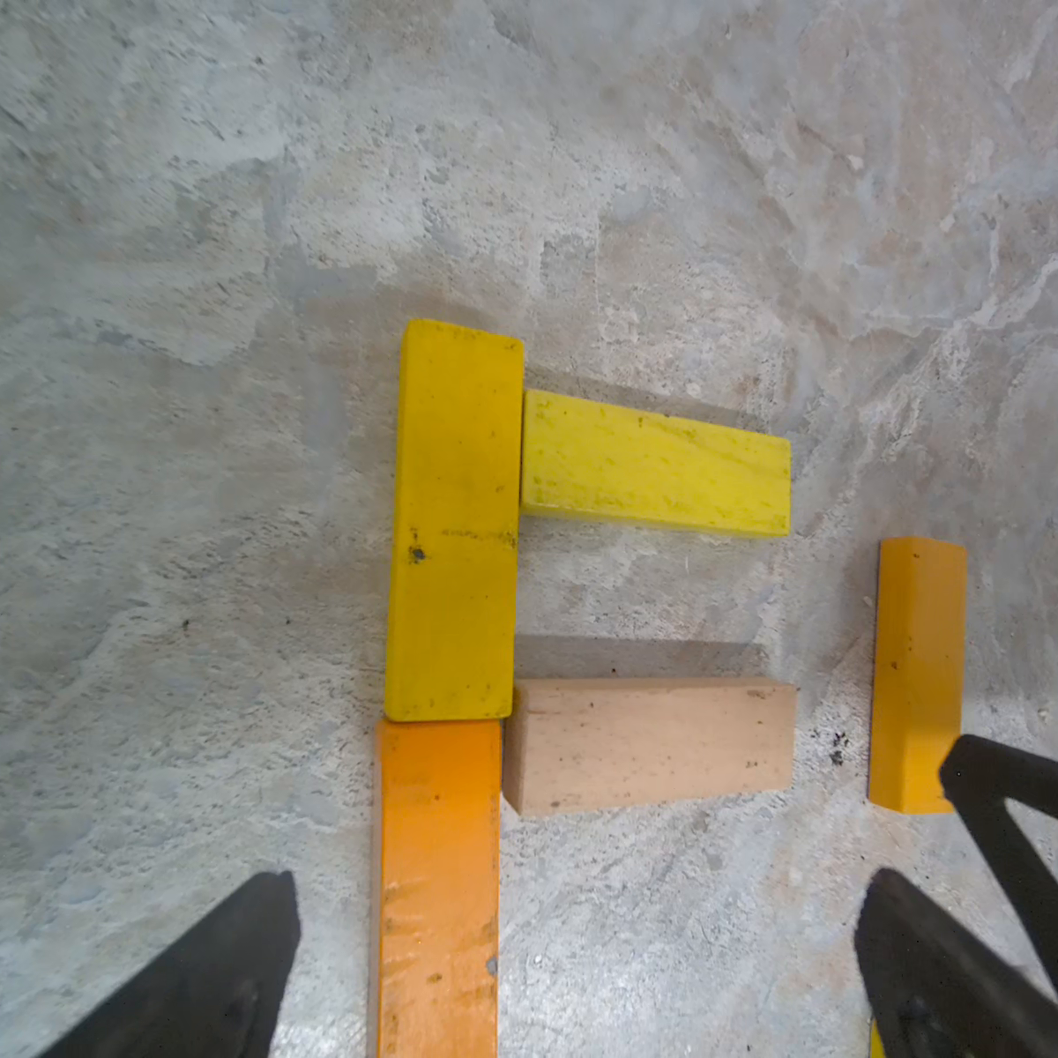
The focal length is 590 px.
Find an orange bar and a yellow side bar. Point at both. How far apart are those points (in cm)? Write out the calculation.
Orange bar: at (438, 762), depth ≈ 13.7 cm
Yellow side bar: at (920, 570), depth ≈ 20.2 cm
Difference across the image ≈ 15.5 cm
Depth difference = 20.2 - 13.7 = 6.5 cm
Distance = √(difference across the image² + depth difference²) = √(15.5² + 6.5²) = 16.8 cm
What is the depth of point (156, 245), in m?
0.130
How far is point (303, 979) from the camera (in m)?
0.136
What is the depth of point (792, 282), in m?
0.204
